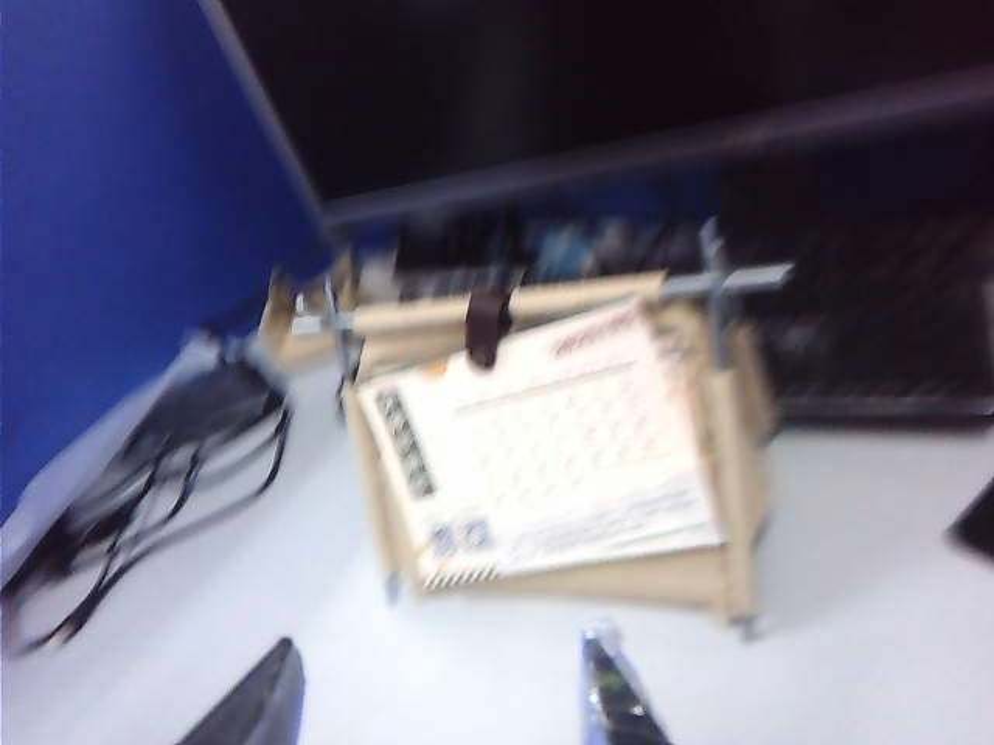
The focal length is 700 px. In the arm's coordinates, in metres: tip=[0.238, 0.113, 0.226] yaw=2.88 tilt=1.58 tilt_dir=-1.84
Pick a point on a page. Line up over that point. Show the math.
Page: pixel (542, 452)
Going straight down, the gripper lands: below the image
Offset right in the image ≈ -0.017 m
Offset up in the image ≈ 0.200 m
Image right, in the arm's axes = (cos(yaw), sin(yaw)) = (cos(2.88), sin(2.88)) = (-0.966, 0.259)
Image up, in the arm's axes = (-sin(yaw), cos(yaw)) = (-0.259, -0.966)
Move = offset right × image right + offset up × image up = -0.017 × (-0.966, 0.259) + 0.200 × (-0.259, -0.966) = (-0.035, -0.198) m
Goal = tip + move = (0.238, 0.113) + (-0.035, -0.198) = (0.203, -0.085) m
Length of the move = √((-0.035)² + (-0.198)²) = 0.201 m
Lined up before the move (within 0.02 m)? 0.201 ≥ 0.02, so no
